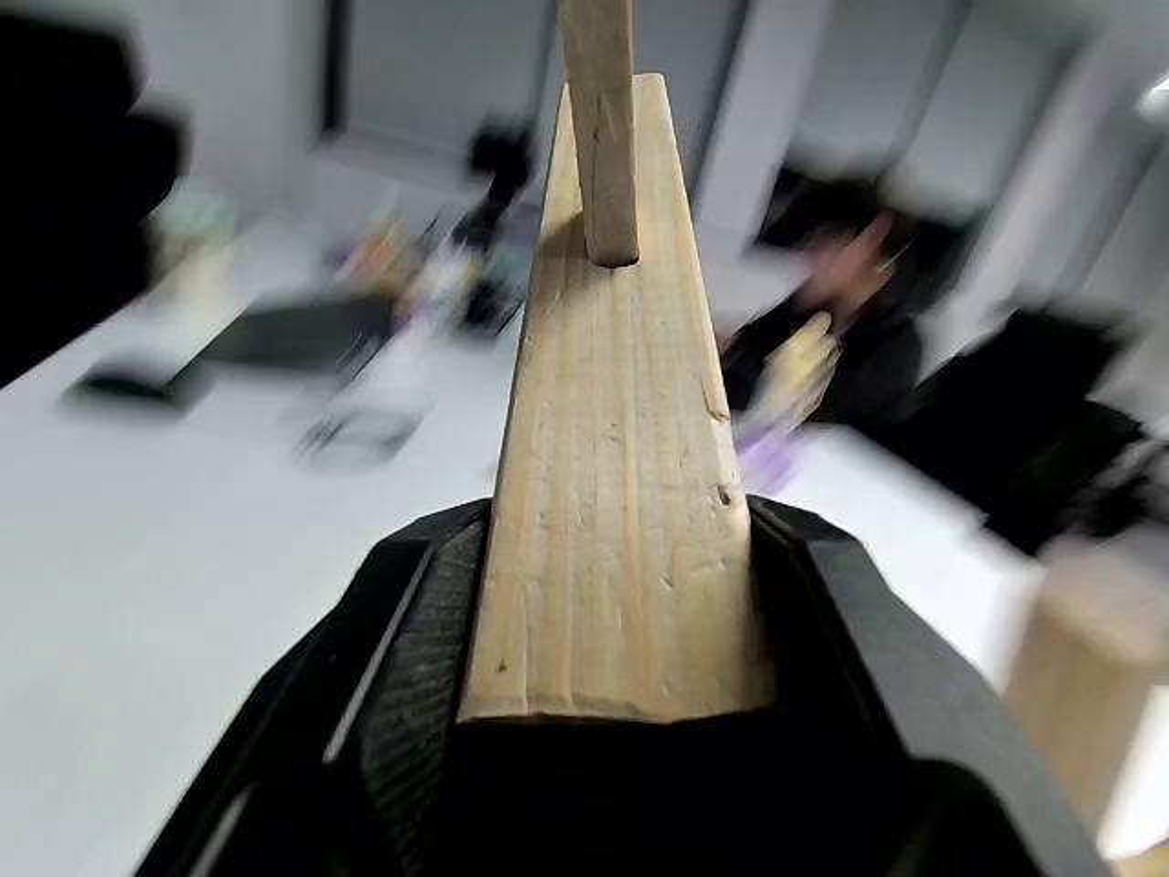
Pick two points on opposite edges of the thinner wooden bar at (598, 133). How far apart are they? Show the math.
Actual size ≈ 1.1 cm
Edge pixels: (575, 134), (635, 133)
Size in the image = √((635 − 575)² + (134 − 133)²) = 60 px
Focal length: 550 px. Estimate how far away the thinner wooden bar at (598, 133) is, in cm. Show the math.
Distance from the camera = focal length × actual size / size in the image = 550 × 1.1 / 60 = 10.1 cm
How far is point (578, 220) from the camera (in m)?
0.133
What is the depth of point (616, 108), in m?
0.101
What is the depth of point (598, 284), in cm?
12.0
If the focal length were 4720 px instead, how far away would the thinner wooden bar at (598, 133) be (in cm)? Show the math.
Distance from the camera = focal length × actual size / size in the image = 4720 × 1.1 / 60 = 86.5 cm
